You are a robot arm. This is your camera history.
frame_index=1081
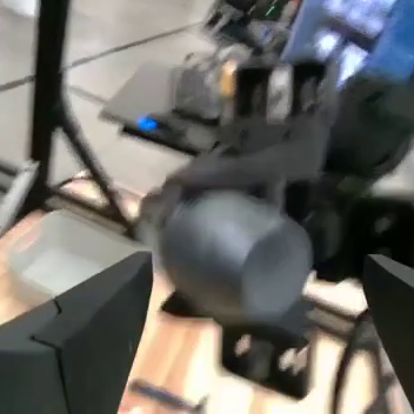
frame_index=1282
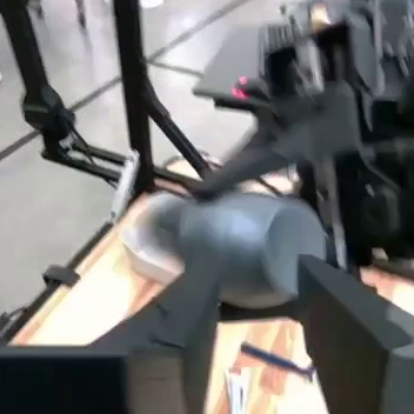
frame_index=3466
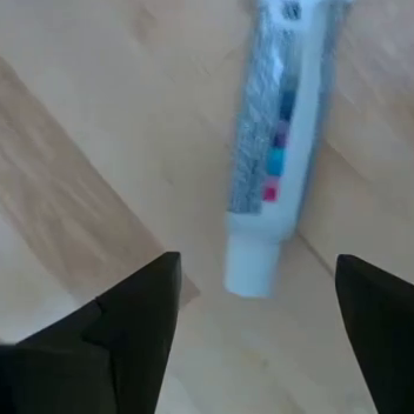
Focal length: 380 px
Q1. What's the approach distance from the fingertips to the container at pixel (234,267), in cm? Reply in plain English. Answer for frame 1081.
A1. The forward distance from the fingertips along the gripper's axis to the container at pixel (234,267) is 0.6 centimetres.

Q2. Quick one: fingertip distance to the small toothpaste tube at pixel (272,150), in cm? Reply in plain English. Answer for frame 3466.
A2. Distance from the fingertips to the small toothpaste tube at pixel (272,150): 3.4 centimetres.

